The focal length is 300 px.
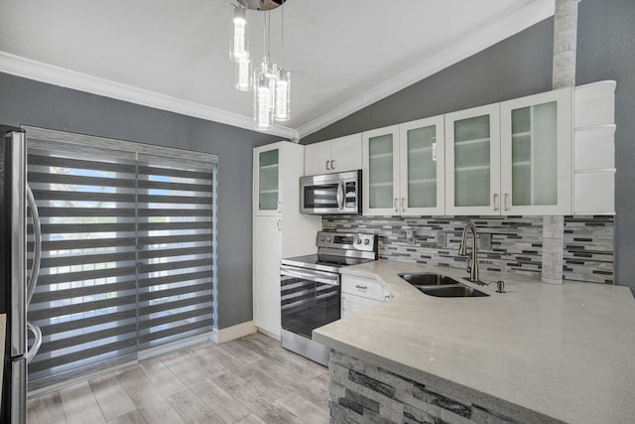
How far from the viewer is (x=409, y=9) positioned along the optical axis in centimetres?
202

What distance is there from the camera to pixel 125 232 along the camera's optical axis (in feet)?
8.71

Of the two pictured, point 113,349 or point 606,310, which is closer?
point 606,310

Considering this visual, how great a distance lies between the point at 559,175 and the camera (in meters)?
1.87

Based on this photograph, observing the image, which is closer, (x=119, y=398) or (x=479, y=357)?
(x=479, y=357)

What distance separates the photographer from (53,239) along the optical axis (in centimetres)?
231

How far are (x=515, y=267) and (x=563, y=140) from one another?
967 millimetres

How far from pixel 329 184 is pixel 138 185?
1.81 metres

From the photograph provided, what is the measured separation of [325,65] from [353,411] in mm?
2473

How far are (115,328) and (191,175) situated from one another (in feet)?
5.12

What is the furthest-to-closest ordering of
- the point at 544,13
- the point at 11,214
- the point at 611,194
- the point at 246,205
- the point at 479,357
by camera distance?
the point at 246,205 → the point at 544,13 → the point at 611,194 → the point at 11,214 → the point at 479,357

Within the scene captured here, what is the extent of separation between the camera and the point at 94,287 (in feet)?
8.20

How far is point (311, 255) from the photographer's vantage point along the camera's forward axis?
3436 mm

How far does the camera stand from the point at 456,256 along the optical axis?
255 centimetres

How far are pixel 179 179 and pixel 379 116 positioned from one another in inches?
84.9

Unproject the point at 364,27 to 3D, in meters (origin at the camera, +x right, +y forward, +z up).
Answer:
(0.34, 2.15, 1.34)

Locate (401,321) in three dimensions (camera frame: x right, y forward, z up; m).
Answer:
(0.35, 1.26, -0.46)

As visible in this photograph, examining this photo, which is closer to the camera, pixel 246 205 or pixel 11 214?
pixel 11 214

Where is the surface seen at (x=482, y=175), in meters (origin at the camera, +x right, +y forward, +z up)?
(1.21, 2.17, 0.27)

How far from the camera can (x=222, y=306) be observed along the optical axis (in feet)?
10.7

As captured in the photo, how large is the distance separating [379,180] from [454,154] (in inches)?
27.3

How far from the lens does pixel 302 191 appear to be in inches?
132

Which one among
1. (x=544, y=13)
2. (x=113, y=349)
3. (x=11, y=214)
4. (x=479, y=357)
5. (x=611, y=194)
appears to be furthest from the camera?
(x=113, y=349)
